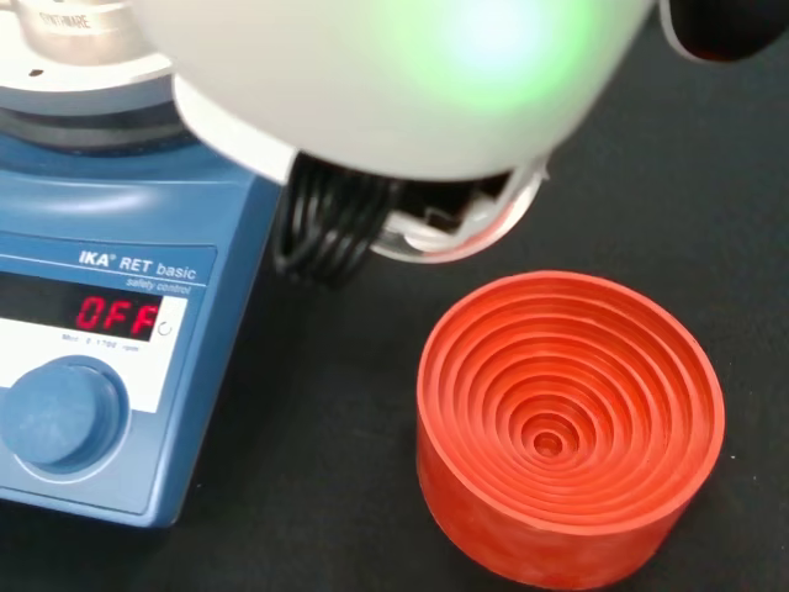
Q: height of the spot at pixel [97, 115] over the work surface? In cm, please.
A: 7.9
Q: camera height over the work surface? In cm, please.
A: 25.3
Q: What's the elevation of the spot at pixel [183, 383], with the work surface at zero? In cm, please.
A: 4.2
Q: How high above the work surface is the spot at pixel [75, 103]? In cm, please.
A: 8.7
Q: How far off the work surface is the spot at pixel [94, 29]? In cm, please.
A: 9.5
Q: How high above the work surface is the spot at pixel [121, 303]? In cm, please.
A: 4.9
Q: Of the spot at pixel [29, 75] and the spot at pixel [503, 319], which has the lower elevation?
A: spot at pixel [503, 319]
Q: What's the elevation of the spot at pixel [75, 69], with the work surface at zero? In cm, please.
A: 9.3
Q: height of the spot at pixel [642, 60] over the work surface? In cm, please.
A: 0.0
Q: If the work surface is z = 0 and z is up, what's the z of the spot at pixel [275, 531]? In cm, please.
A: 0.0
